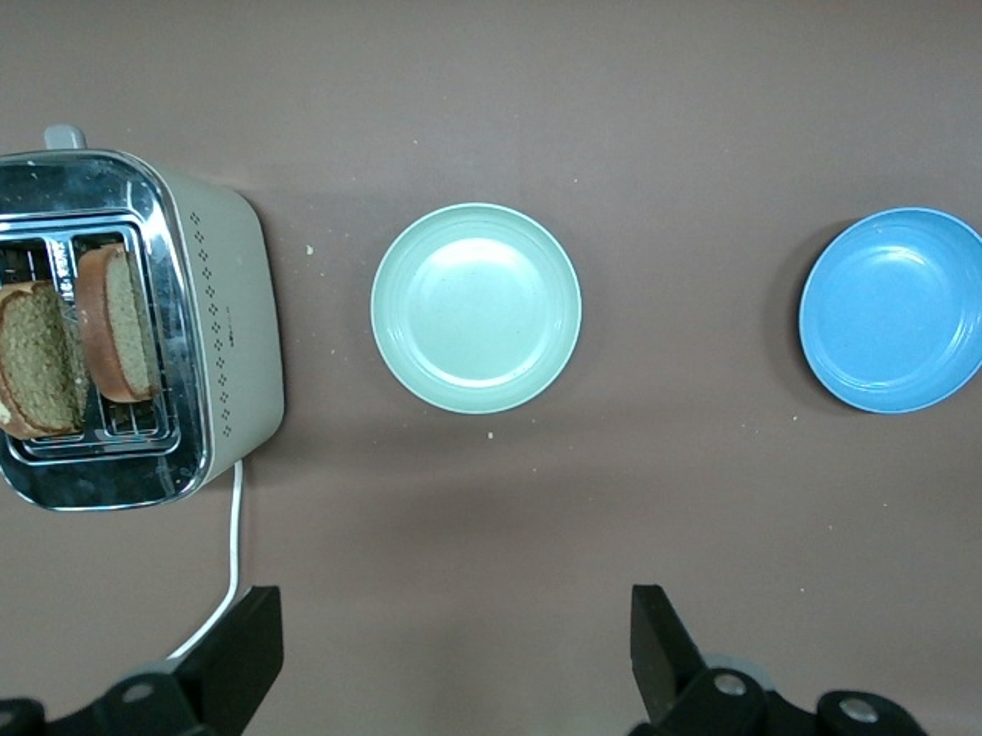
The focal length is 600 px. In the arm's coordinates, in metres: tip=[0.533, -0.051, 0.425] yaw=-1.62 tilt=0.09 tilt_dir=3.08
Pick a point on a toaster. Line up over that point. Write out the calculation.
Toaster: pixel (72, 198)
Spot straight below the gripper: (486, 358)
Gap right in the image ≈ -0.266 m
Gap up in the image ≈ 0.140 m
Image right, in the arm's axes = (cos(yaw), sin(yaw)) = (cos(-1.62), sin(-1.62)) = (-0.049, -0.999)
Image up, in the arm's axes = (-sin(yaw), cos(yaw)) = (0.999, -0.049)
Move = gap right × image right + gap up × image up = -0.266 × (-0.049, -0.999) + 0.140 × (0.999, -0.049) = (0.153, 0.259) m
Goal = tip + move = (0.533, -0.051) + (0.153, 0.259) = (0.686, 0.208) m
Length of the move = √(0.153² + 0.259²) = 0.301 m
Lined up before the move (within 0.02 m)? 0.301 ≥ 0.02, so no
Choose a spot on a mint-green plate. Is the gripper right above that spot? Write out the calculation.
Mint-green plate: pixel (476, 292)
Spot straight below the gripper: (486, 358)
Gap right in the image ≈ -0.008 m
Gap up in the image ≈ 0.065 m
Image right, in the arm's axes = (cos(yaw), sin(yaw)) = (cos(-1.62), sin(-1.62)) = (-0.049, -0.999)
Image up, in the arm's axes = (-sin(yaw), cos(yaw)) = (0.999, -0.049)
Move = gap right × image right + gap up × image up = -0.008 × (-0.049, -0.999) + 0.065 × (0.999, -0.049) = (0.065, 0.005) m
Goal = tip + move = (0.533, -0.051) + (0.065, 0.005) = (0.598, -0.046) m
Length of the move = √(0.065² + 0.005²) = 0.065 m
Lined up (within 0.02 m)? 0.065 ≥ 0.02, so no
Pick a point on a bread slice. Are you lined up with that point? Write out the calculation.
Bread slice: pixel (117, 348)
Spot straight below the gripper: (486, 358)
Gap right in the image ≈ -0.228 m
Gap up in the image ≈ 0.044 m
Image right, in the arm's axes = (cos(yaw), sin(yaw)) = (cos(-1.62), sin(-1.62)) = (-0.049, -0.999)
Image up, in the arm's axes = (-sin(yaw), cos(yaw)) = (0.999, -0.049)
Move = gap right × image right + gap up × image up = -0.228 × (-0.049, -0.999) + 0.044 × (0.999, -0.049) = (0.055, 0.226) m
Goal = tip + move = (0.533, -0.051) + (0.055, 0.226) = (0.588, 0.175) m
Length of the move = √(0.055² + 0.226²) = 0.233 m
Lined up (within 0.02 m)? 0.233 ≥ 0.02, so no
